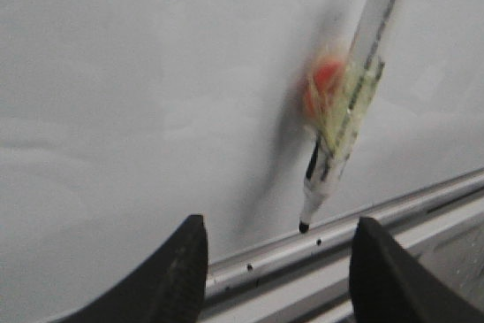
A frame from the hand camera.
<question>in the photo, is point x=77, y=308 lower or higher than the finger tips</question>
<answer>Lower</answer>
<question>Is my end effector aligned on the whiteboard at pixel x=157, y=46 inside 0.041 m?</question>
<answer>No</answer>
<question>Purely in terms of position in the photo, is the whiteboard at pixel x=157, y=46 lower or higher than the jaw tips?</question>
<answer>Higher</answer>
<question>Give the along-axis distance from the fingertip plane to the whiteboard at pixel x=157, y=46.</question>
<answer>Roughly 4 cm</answer>
